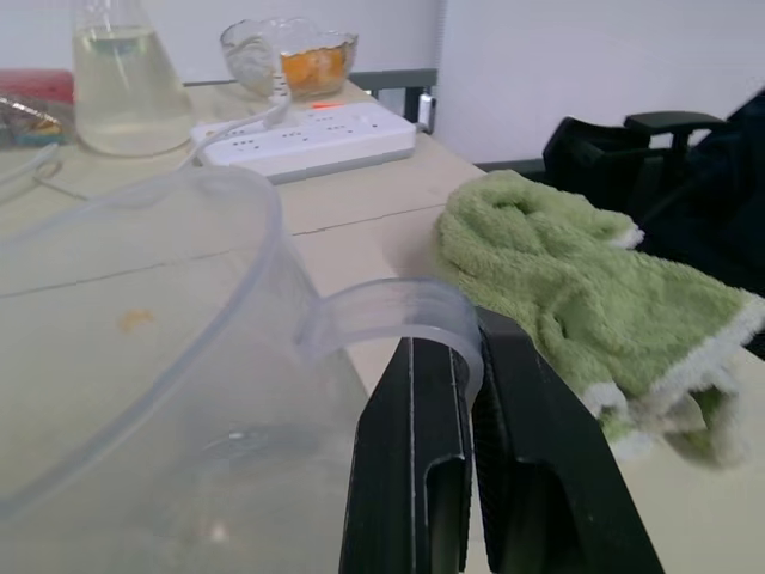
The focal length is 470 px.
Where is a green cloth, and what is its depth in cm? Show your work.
Pixel: (628, 323)
Endpoints: (487, 176), (703, 386)
Span in pixels = sqrt((703 - 487)**2 + (386 - 176)**2) = 301 px
Actual span ~ 13.8 cm
Depth = focal length * actual span / span in pixels = 470 * 13.8 / 301 = 21.5 cm
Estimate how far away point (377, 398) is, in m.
0.068
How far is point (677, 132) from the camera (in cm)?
76.7
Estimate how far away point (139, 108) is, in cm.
42.3
